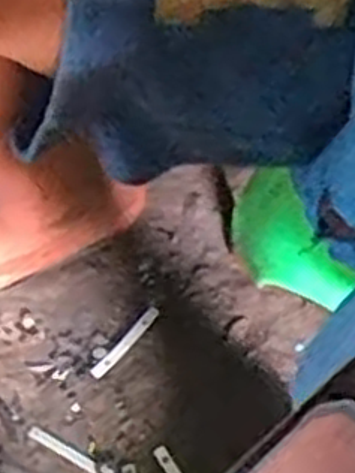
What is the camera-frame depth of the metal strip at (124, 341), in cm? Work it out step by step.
Edges: (158, 309), (93, 378)
True size parallel to the image plane ≈ 7.0 cm
Apparent size = sqrt((158 - 93)^2 + (378 - 309)^2) = 95 px
Focal length ≈ 1010 px
Distance = focal length * true size / apparent size = 1010 * 7.0 / 95 = 74.4 cm
